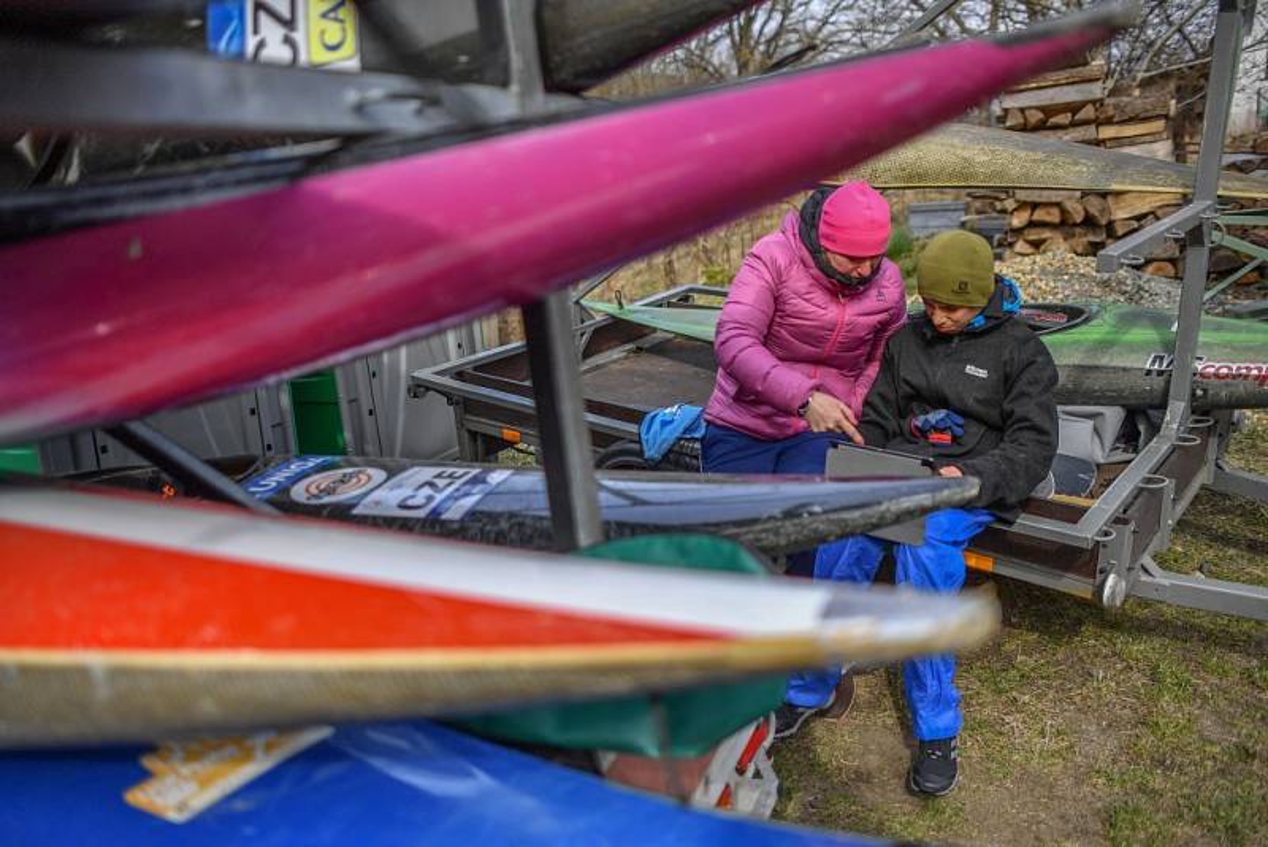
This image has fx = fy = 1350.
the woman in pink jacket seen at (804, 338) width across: 0.4 m.
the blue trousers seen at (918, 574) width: 0.3 m.
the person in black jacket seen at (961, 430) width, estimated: 0.4 m.
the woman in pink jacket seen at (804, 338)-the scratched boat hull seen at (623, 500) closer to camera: The scratched boat hull.
